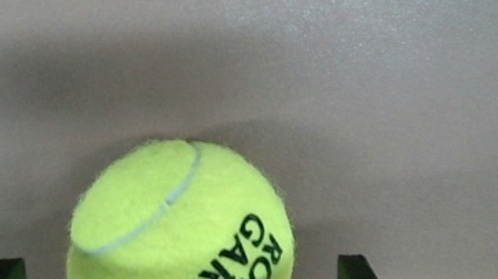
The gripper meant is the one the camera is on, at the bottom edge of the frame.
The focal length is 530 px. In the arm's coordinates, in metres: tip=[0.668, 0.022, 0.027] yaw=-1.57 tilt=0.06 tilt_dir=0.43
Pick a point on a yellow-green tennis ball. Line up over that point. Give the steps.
Yellow-green tennis ball: pixel (180, 257)
Spot straight below the gripper: (182, 267)
Offset right in the image ≈ 0.002 m
Offset up in the image ≈ 0.015 m
Image right, in the arm's axes = (cos(yaw), sin(yaw)) = (cos(-1.57), sin(-1.57)) = (0.001, -1.000)
Image up, in the arm's axes = (-sin(yaw), cos(yaw)) = (1.000, 0.001)
Move = offset right * image right + offset up * image up = 0.002 * (0.001, -1.000) + 0.015 * (1.000, 0.001) = (0.015, -0.002) m
Target = tip + move = (0.668, 0.022) + (0.015, -0.002) = (0.683, 0.020) m
Distance to move = sqrt(0.015^2 + (-0.002)^2) = 0.015 m
Lined up already (within 0.02 m)? 0.015 < 0.02, so yes
